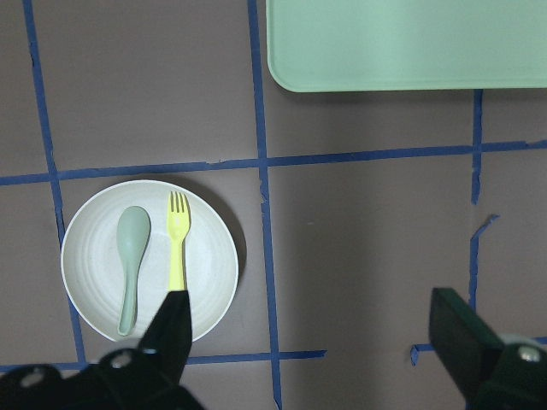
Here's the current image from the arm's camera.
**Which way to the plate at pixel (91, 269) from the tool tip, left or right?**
My answer: left.

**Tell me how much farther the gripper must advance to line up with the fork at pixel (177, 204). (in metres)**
I'd say 0.29 m.

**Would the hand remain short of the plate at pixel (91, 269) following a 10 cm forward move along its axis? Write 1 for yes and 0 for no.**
1

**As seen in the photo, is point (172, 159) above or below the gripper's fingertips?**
Point (172, 159) appears above the gripper's fingertips in the photo.

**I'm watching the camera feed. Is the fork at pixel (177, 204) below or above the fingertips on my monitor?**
The fork at pixel (177, 204) appears above the fingertips in the image.

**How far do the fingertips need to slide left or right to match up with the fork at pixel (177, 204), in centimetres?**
It comes to 13 cm left.

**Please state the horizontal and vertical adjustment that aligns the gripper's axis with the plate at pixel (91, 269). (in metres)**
Move the gripper 0.24 m left and 0.10 m down.

